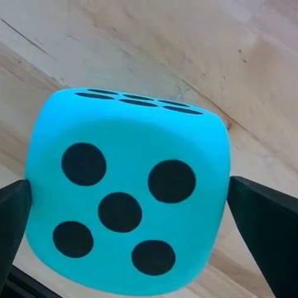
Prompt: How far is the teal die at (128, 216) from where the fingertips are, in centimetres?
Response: 1.0 centimetres.

